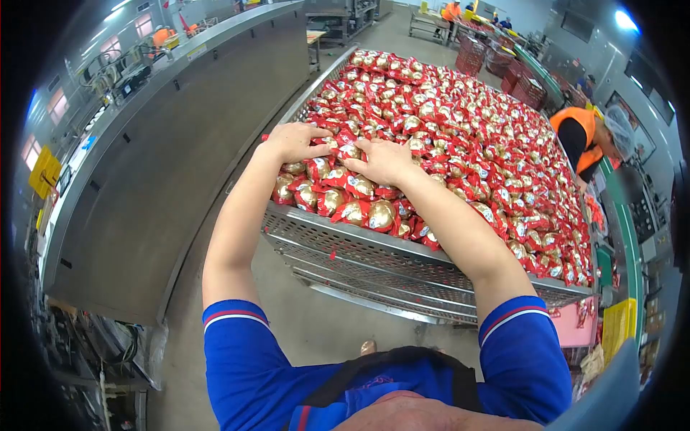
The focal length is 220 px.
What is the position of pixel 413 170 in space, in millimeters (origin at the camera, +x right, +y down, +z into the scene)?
(96, -72, 333)

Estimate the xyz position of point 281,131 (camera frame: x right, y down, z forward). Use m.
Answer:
(-0.128, -0.155, 0.367)

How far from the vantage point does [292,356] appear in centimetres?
118.4

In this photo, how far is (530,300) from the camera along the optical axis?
0.591 ft

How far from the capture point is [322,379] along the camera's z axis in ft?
0.708

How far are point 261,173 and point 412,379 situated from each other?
36.4 cm

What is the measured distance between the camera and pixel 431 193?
30.3cm

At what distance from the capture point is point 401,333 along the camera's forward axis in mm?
1304

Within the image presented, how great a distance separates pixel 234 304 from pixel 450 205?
31.2 cm

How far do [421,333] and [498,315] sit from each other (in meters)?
1.339

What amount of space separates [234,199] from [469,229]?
13.10 inches

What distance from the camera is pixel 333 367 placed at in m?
0.265

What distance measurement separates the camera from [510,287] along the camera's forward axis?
0.699 feet

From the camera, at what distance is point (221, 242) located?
0.271 m

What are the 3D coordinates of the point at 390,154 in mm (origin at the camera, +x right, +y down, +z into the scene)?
(64, -102, 353)

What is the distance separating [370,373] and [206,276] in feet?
0.870

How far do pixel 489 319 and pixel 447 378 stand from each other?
0.312 ft

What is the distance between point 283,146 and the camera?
0.351m
